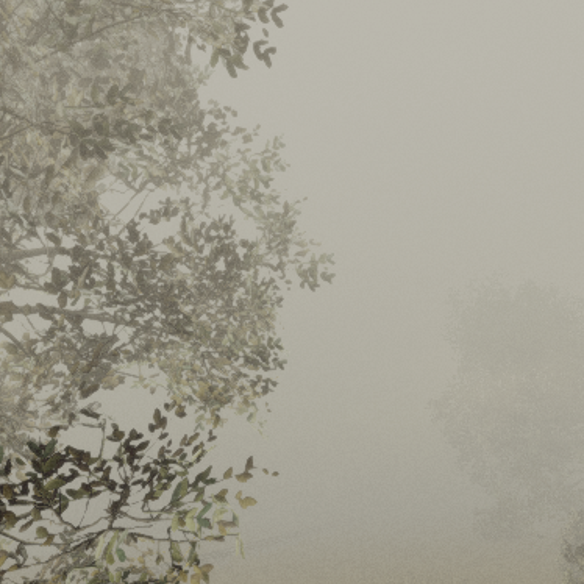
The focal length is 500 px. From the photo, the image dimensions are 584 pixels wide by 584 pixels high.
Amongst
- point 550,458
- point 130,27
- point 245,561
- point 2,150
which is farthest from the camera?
point 245,561

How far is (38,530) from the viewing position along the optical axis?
496 centimetres

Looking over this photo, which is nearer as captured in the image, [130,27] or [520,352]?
[130,27]

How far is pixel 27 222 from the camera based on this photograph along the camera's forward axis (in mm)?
6100

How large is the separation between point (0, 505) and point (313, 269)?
21.4 ft

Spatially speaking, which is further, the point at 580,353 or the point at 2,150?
the point at 580,353

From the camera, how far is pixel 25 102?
7106 millimetres

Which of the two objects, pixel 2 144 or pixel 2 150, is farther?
pixel 2 150

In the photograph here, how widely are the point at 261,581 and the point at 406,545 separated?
16949 mm

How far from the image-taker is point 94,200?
8.32 meters

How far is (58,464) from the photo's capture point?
5.03 m

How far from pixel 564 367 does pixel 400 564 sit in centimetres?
1925

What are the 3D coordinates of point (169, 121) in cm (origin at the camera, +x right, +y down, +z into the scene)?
(-151, -212, 593)

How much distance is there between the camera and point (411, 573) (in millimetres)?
27799

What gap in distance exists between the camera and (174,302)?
24.9 feet

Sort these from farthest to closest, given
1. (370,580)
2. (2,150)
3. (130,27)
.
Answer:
(370,580), (2,150), (130,27)
